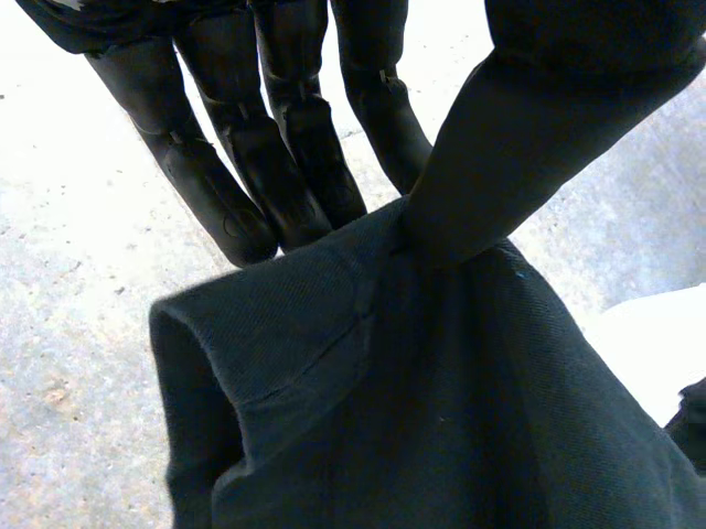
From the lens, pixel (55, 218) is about 55.8 centimeters away.
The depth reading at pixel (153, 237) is 59.7 centimeters.
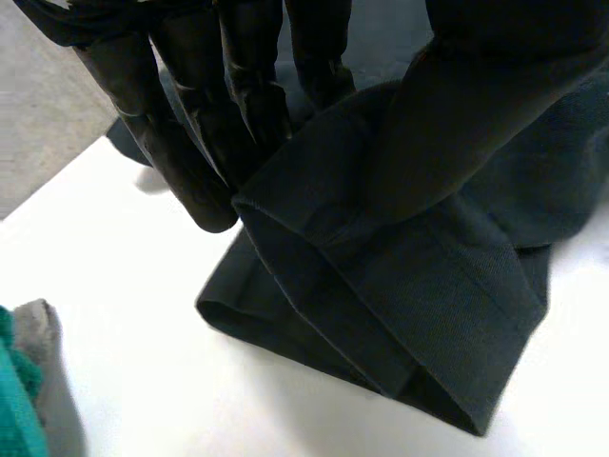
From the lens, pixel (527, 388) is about 14.2 centimeters away.
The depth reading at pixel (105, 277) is 31.1 centimeters.
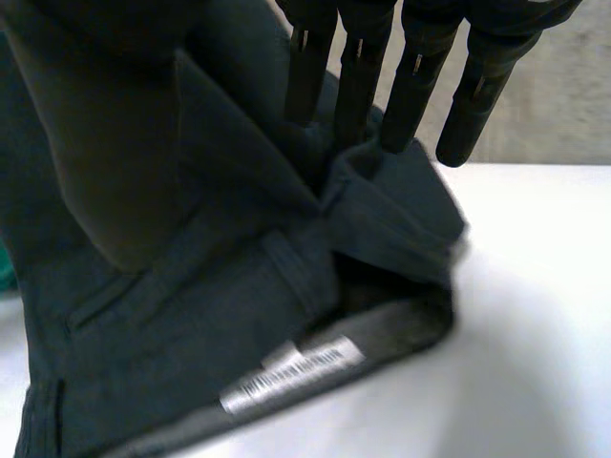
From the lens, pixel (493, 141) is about 54.3 centimeters away.
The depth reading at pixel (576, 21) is 43.1 centimeters.
